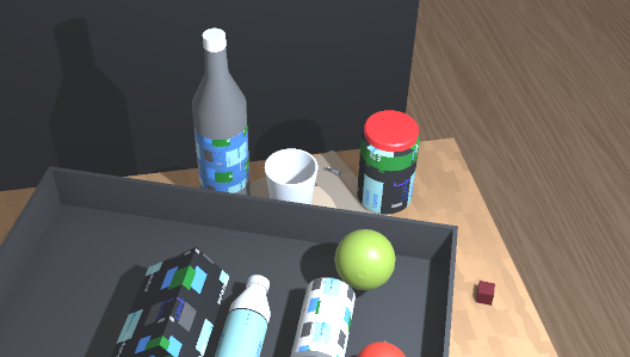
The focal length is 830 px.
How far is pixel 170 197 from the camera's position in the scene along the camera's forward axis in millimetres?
1209

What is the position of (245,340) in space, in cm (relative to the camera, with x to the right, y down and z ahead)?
(-8.6, 20.1, 103.5)

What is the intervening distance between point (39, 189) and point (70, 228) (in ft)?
0.263

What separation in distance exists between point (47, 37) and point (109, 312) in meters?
0.555

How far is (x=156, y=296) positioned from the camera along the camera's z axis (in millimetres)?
1045

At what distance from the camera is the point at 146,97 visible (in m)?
1.560

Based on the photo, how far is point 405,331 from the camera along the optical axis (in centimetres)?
111.2

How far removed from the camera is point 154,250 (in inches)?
47.37

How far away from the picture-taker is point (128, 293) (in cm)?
114.8

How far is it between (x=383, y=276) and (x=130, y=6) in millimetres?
680

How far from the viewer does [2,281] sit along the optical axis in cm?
111.8

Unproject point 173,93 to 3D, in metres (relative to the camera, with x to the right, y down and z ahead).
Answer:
(-0.269, -0.161, 1.566)

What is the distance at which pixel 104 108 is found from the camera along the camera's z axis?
155.9 centimetres

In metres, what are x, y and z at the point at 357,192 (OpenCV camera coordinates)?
(0.066, 0.022, 1.281)

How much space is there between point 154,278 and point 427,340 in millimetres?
368

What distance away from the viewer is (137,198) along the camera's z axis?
122.4 centimetres
